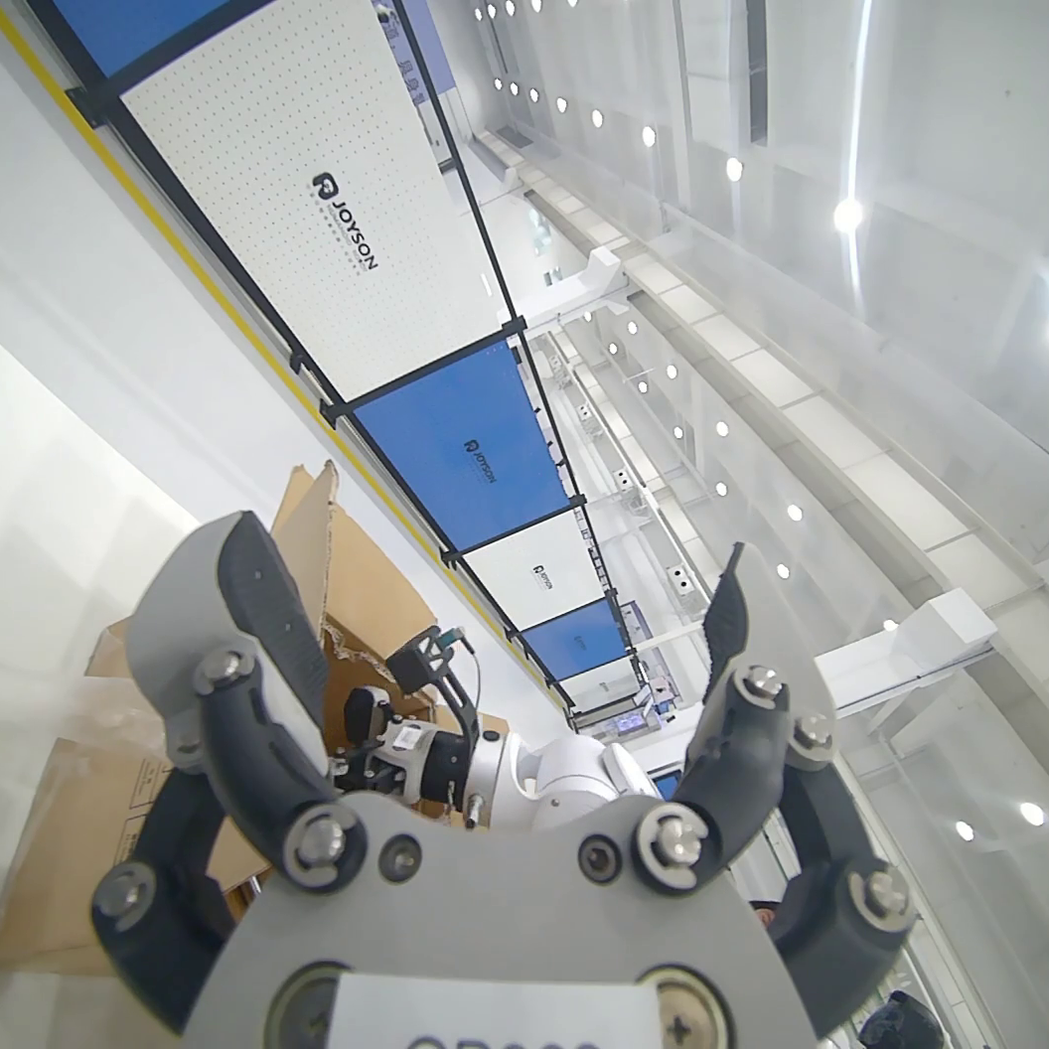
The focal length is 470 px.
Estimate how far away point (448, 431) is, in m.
2.826
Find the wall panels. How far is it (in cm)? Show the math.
Pixel: (333, 228)
Opposite edges: (230, 251), (428, 141)
Apparent span = sqrt((428 - 230)^2 + (251 - 141)^2) = 227 px
Real span: about 93.9 cm
Depth = focal length * real span / apparent span = 470 * 93.9 / 227 = 194.4 cm
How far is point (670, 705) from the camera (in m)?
6.432
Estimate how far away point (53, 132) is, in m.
1.348
